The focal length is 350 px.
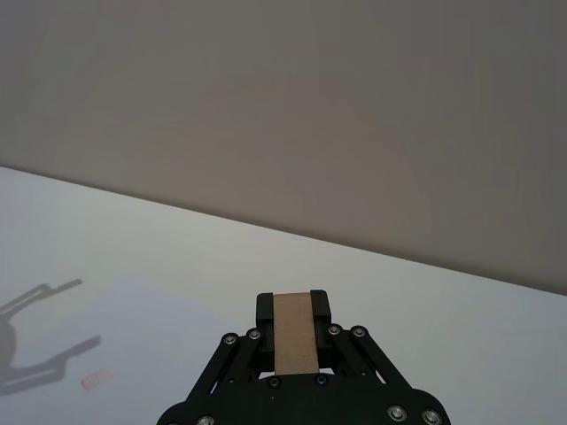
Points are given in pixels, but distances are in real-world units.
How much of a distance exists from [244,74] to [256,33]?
4.1cm

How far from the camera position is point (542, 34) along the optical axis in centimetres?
23.7

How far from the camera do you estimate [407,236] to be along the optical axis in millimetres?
375

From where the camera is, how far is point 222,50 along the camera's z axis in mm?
327

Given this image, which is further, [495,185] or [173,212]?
[173,212]

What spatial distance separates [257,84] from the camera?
1.104 feet

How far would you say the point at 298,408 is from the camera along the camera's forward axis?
0.317ft

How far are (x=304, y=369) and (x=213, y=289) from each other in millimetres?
210

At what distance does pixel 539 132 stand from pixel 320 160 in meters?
0.191

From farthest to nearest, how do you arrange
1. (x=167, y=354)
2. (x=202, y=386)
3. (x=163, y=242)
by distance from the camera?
(x=163, y=242)
(x=167, y=354)
(x=202, y=386)

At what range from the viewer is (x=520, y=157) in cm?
29.4

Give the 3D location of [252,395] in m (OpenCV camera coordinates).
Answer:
(-0.010, 0.054, 0.102)

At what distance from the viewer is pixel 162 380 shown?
254 millimetres

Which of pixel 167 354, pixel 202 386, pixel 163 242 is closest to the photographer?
pixel 202 386

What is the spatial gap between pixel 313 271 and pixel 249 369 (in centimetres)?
22.3

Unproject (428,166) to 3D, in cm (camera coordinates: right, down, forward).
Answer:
(13.6, -4.4, 32.9)

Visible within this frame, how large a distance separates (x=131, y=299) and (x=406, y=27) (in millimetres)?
325

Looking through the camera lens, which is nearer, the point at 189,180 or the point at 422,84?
the point at 422,84

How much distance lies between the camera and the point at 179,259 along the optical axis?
1.182 ft

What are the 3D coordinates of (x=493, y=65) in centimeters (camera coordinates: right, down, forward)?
(15.5, -11.1, 25.8)

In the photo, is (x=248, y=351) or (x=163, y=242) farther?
(x=163, y=242)

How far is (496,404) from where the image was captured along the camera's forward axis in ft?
0.821

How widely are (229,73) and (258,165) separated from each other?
0.338 ft
